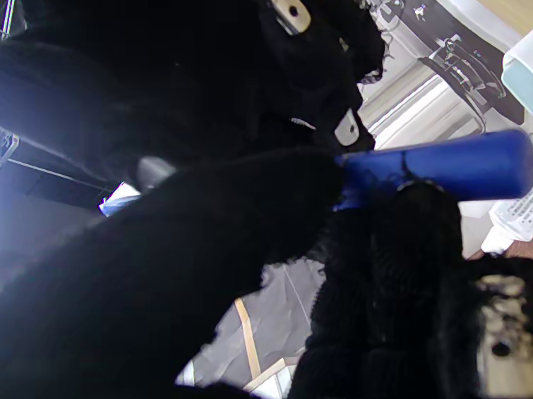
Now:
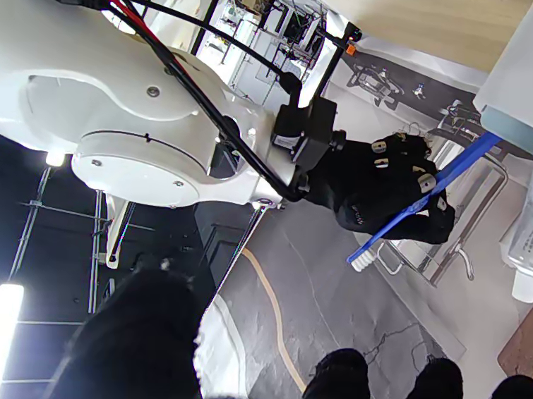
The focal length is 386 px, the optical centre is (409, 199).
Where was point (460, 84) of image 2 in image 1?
[465, 20]
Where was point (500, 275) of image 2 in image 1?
hidden
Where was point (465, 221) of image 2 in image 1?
hidden
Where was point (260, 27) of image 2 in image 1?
out of view
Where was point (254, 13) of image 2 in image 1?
out of view
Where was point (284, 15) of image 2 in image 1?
out of view
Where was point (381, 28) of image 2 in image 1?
out of view
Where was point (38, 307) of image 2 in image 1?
out of view
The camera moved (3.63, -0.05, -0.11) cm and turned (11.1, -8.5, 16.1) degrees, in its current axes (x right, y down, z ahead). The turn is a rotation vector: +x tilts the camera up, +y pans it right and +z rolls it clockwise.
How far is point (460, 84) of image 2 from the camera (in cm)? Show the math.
Same point in image 1: (465, 20)
Lens distortion: small
Corrected for the turn = (465, 20) rotated by (-11.1, 8.5, -16.1) degrees = (478, 85)
Shift in x = 478 - 460 = 18 px
Pixels from centre = 478 - 409 = 69 px
Depth = (focal length · move right - pixels from centre · move ahead) / shift = (386 · 3.63 - 69 · (-0.11)) / 18 = (1401.18 - (-7.59)) / 18 = 1408.77 / 18 = 78.3 cm
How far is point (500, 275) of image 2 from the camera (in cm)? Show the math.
Same point in image 1: hidden, so can't triangulate
Estimated depth ≈ 62.5 cm
